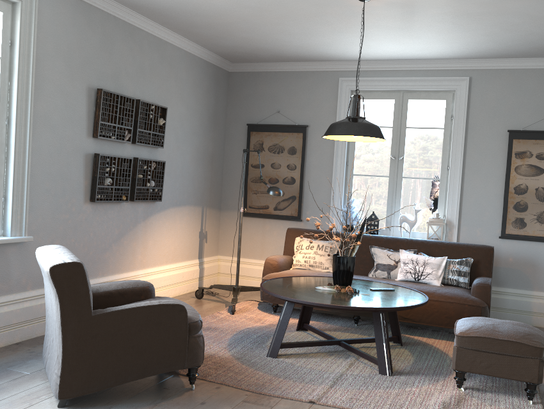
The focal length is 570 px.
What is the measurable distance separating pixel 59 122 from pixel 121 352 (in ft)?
7.05

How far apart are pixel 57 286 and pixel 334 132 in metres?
2.23

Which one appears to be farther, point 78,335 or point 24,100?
point 24,100

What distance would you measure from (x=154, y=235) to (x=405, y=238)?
2559mm

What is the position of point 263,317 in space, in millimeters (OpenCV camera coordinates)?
(-81, 1066, 5372)

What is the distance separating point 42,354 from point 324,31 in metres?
3.64

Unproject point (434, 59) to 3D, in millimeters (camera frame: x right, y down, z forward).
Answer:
(1757, -1556, 6095)

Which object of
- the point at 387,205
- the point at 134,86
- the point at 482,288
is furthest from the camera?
the point at 387,205

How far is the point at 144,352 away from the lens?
321 centimetres

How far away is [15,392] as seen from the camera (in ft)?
10.7

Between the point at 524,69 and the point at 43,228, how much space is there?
4.87 m

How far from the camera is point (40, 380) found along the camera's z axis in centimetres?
345

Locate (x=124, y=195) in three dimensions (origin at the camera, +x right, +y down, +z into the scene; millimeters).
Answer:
(-1344, -84, 5220)

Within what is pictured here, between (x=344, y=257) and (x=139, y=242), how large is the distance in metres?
2.23

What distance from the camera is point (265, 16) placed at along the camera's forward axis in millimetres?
4998

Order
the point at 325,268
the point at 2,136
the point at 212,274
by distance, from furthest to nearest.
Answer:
1. the point at 212,274
2. the point at 325,268
3. the point at 2,136

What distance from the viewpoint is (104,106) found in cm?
486

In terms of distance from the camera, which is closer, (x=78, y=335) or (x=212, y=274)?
(x=78, y=335)

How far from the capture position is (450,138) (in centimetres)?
617

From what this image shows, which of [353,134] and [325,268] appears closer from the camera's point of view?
[353,134]

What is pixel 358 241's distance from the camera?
14.3 ft

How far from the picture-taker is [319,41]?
570 cm

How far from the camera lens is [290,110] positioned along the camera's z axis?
268 inches
